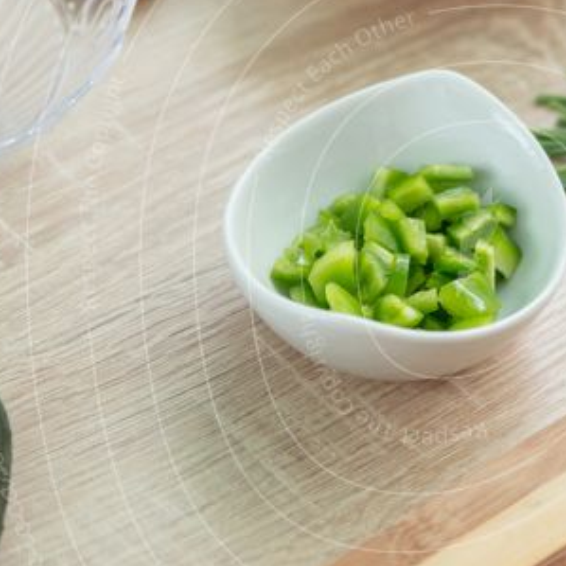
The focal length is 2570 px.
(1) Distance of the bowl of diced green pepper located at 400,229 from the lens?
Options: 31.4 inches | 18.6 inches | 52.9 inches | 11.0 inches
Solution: 31.4 inches
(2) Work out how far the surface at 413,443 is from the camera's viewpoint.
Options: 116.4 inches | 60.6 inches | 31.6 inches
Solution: 31.6 inches
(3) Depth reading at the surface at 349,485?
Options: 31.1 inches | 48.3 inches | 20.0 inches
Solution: 31.1 inches
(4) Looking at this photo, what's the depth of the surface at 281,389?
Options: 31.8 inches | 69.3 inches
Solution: 31.8 inches
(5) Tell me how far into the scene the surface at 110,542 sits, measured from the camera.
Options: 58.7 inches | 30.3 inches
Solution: 30.3 inches
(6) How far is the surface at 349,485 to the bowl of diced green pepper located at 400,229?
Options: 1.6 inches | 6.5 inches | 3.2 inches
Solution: 3.2 inches
